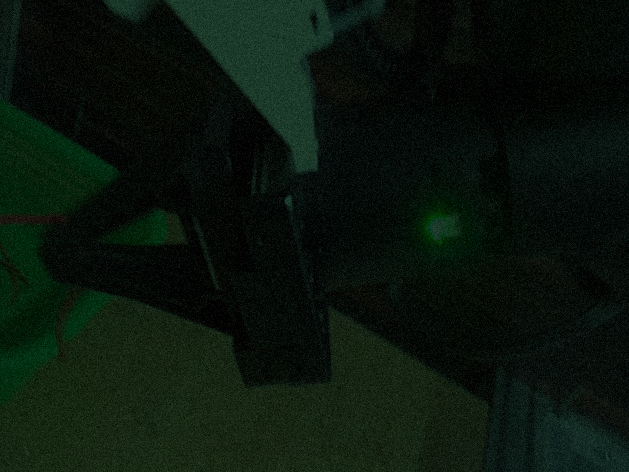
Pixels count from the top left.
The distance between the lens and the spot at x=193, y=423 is 20.6 in.
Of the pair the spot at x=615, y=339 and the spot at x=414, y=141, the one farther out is the spot at x=615, y=339.
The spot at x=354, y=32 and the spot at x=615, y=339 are 24.8 in apart.
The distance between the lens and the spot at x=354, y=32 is 7.3 in.
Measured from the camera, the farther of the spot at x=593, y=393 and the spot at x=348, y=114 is the spot at x=593, y=393.
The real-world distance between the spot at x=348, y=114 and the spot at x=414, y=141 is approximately 0.9 in.
